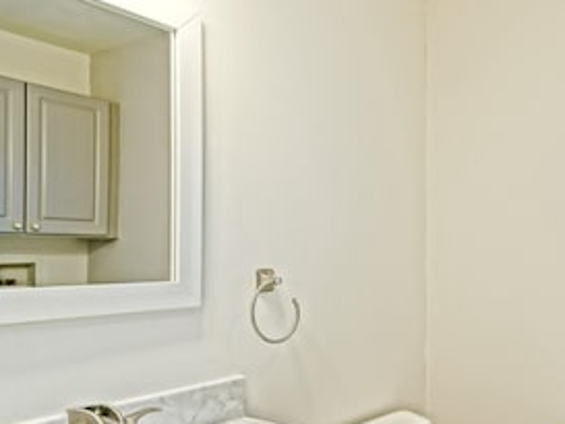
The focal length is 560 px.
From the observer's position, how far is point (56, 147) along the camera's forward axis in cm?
123

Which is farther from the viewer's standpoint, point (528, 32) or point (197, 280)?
point (528, 32)

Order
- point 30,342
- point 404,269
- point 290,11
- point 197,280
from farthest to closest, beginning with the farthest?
point 404,269 → point 290,11 → point 197,280 → point 30,342

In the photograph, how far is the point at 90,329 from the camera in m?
1.24

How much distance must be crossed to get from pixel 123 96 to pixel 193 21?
9.8 inches

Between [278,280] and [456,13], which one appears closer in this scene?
[278,280]

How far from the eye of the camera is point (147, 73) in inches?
52.9

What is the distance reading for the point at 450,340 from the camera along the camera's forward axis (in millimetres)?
1940

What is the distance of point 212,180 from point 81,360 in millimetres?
486

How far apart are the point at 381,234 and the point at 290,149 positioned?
18.4 inches

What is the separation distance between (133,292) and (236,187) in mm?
366

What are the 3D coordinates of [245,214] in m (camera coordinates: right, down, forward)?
(-0.08, 0.01, 1.50)

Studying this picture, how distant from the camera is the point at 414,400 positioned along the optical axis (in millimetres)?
1941

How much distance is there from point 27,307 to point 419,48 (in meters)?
1.53

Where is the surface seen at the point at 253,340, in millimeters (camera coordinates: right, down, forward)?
(-63, 335, 1488)

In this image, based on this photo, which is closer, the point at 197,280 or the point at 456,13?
the point at 197,280

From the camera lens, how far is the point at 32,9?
4.00 feet

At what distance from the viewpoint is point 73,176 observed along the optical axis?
125 centimetres

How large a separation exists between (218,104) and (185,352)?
23.5 inches

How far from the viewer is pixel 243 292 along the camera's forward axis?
1.48 metres

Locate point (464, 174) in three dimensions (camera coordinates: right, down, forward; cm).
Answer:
(65, -14, 193)

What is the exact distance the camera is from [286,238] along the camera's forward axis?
1.59 m

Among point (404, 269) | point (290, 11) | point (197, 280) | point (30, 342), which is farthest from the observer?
point (404, 269)
